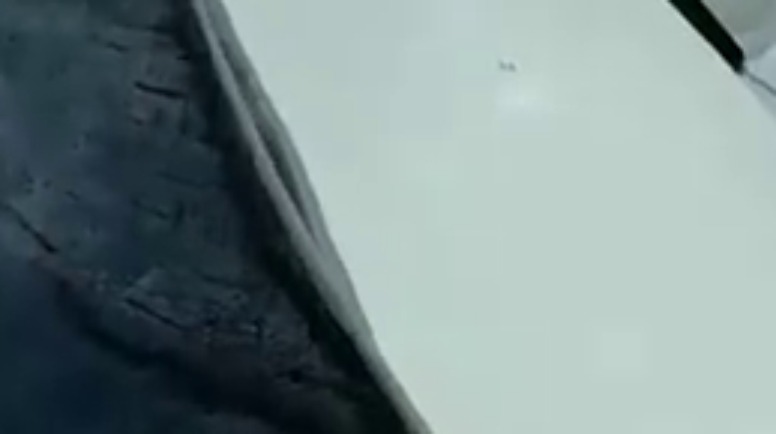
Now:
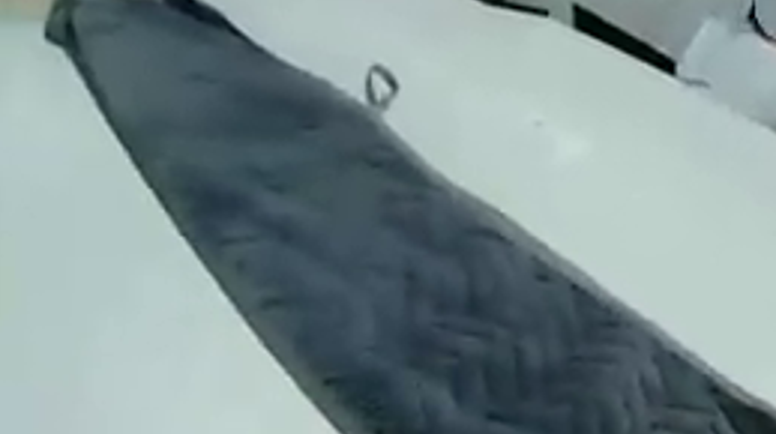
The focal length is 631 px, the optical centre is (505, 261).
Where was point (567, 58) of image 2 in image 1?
[617, 7]
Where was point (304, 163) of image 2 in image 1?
[80, 36]
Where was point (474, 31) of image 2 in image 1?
out of view
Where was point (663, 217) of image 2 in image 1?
[588, 239]
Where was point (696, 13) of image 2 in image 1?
out of view
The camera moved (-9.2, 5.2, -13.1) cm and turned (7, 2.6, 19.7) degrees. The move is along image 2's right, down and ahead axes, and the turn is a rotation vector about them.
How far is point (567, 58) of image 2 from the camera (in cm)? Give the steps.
Match in image 1: (617, 7)
Lens distortion: too large to triangulate
Estimated depth ≈ 89.8 cm
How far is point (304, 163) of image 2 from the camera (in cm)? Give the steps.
Match in image 1: (80, 36)
Lens distortion: too large to triangulate
Estimated depth ≈ 33.7 cm
